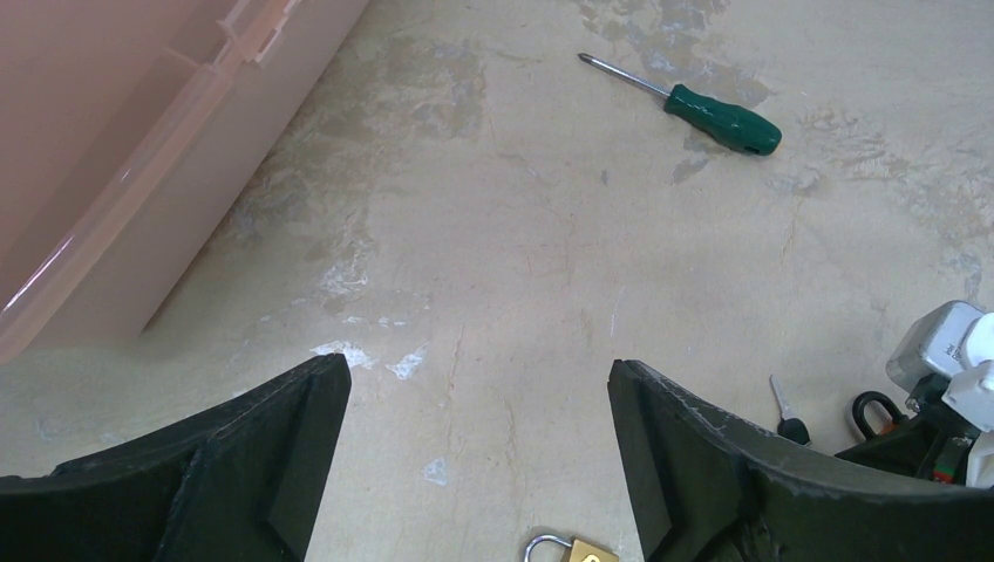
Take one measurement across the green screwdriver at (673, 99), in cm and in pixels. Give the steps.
Physical size ~ 15.9 cm
Edges: (579, 58), (776, 145)
Apparent size = sqrt((776 - 579)**2 + (145 - 58)**2) = 215 px
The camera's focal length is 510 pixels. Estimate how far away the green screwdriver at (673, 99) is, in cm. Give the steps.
Distance from the camera = focal length * physical size / apparent size = 510 * 15.9 / 215 = 37.7 cm
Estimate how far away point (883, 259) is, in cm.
38.3
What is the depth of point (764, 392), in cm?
35.5
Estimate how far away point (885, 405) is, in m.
0.35
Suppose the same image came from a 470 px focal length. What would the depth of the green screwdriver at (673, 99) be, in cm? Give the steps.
Distance from the camera = focal length * physical size / apparent size = 470 * 15.9 / 215 = 34.8 cm
